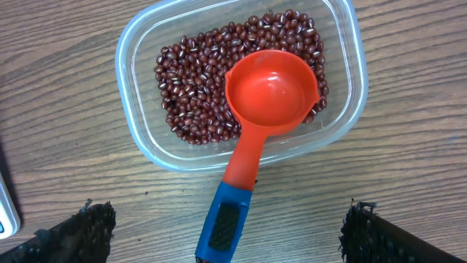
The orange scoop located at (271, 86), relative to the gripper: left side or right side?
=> My answer: right.
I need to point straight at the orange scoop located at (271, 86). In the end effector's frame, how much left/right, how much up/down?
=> Shift 31mm right and 25mm up.
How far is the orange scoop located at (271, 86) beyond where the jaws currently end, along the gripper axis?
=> Roughly 112mm ahead of the tips.
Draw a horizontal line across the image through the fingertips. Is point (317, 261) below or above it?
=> Point (317, 261) appears below the fingertips in the image.
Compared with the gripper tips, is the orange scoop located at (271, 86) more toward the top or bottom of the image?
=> The orange scoop located at (271, 86) is closer to the top edge than the gripper tips.
